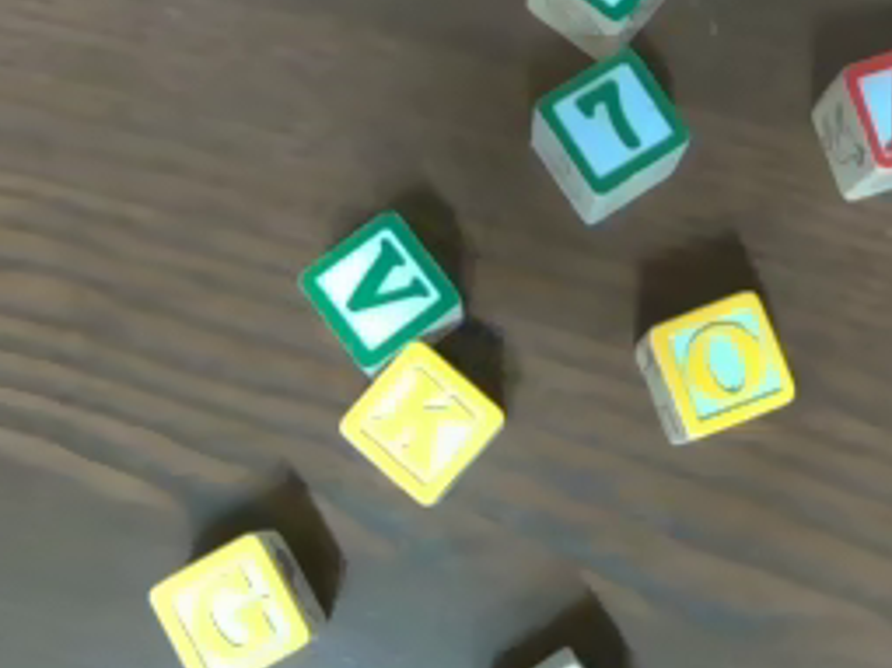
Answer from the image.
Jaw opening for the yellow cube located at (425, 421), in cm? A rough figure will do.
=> I'd estimate 3cm.
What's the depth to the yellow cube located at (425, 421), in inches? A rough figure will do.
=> 11in or so.
